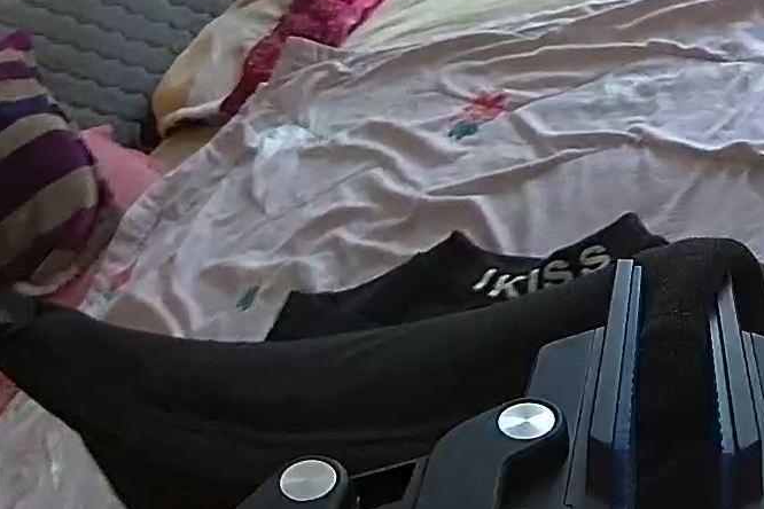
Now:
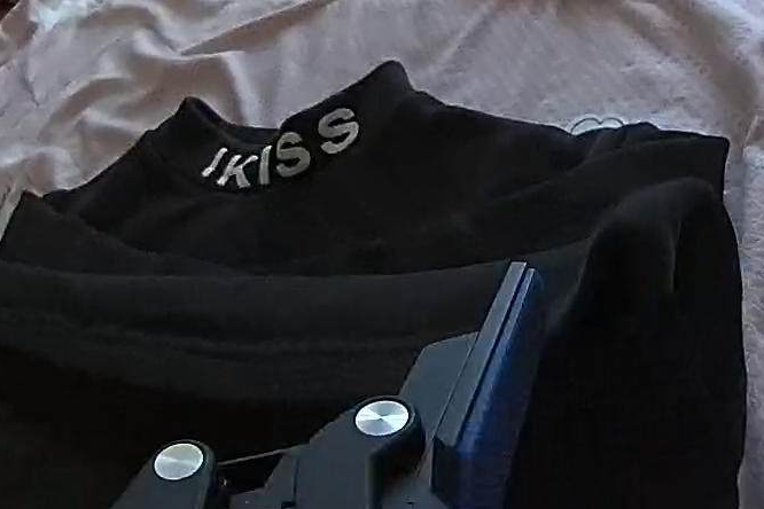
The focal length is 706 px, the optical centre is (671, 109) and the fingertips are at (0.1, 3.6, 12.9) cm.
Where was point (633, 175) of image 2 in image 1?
out of view
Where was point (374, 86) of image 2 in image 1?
[619, 230]
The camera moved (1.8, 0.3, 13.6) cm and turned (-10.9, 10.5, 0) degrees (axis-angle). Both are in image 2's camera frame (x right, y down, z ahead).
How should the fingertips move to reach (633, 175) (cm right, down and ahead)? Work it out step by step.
Match in image 1: out of view, so can't triangulate
Estimated depth ≈ 21.6 cm
Right of the camera = (x − centre x) × depth / focal length = (633 − 671) × 21.6 / 706 = -1.2 cm
Down from the camera = (y − centre y) × depth / focal length = (175 − 109) × 21.6 / 706 = 2.0 cm
Offset = (right, down, depth) − fingertips = (-1.2, 2.0, 21.6) − (0.1, 3.6, 12.9) = (-1.3, -1.6, 8.7) cm
Between the fingers? no
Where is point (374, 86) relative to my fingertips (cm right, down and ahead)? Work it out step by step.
Match in image 1: (619, 230)
Lens distortion: too large to triangulate
Estimated depth ≈ 28.1 cm
Right of the camera ≈ -12.6 cm
Down from the camera ≈ -1.0 cm
Offset = (right, down, depth) − fingertips = (-12.6, -1.0, 28.1) − (0.1, 3.6, 12.9) = (-12.7, -4.6, 15.2) cm
Between the fingers? no
